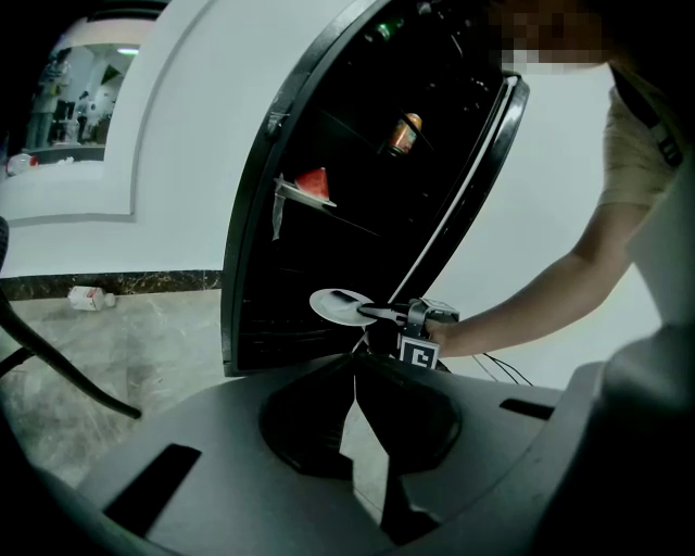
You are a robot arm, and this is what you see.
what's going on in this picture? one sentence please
a person reaches in from the right with a hand-held gripper holding a white plate in front of a tall black cabinet with a few items on its shelves.
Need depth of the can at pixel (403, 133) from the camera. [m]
0.32 m
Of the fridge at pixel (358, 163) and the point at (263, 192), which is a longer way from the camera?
the fridge at pixel (358, 163)
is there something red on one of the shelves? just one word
yes
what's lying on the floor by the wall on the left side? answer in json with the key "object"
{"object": "bottle"}
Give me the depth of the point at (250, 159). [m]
0.13 m
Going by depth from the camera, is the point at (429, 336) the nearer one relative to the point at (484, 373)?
yes
